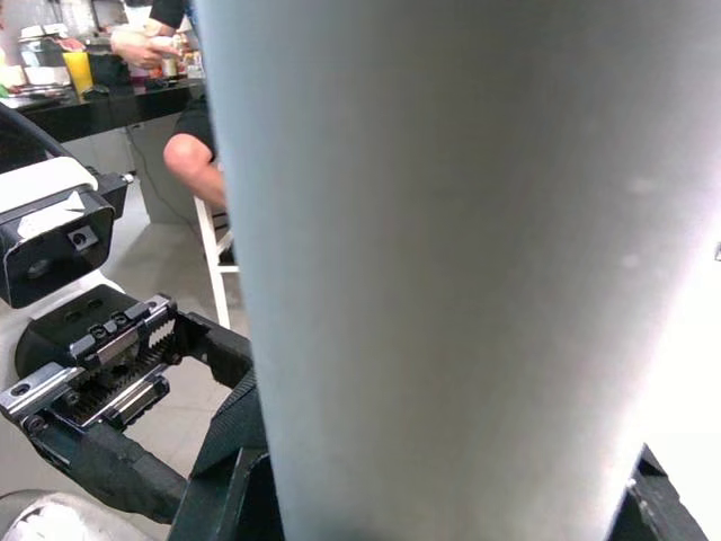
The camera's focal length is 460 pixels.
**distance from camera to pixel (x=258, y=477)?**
6 cm

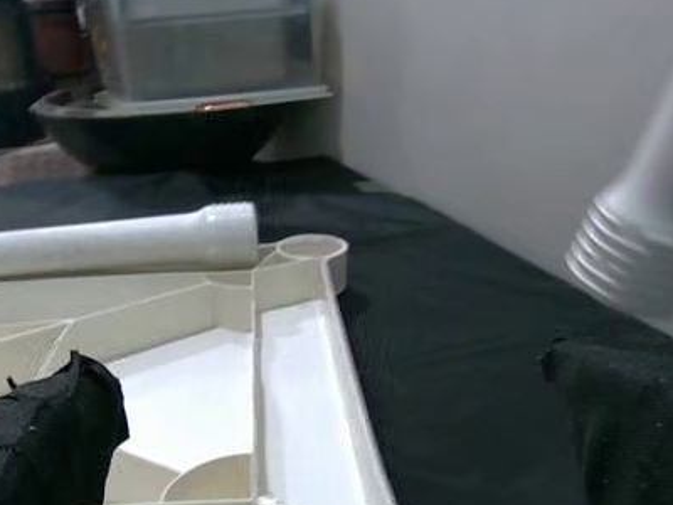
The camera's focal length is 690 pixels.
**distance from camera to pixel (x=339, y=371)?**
36 cm

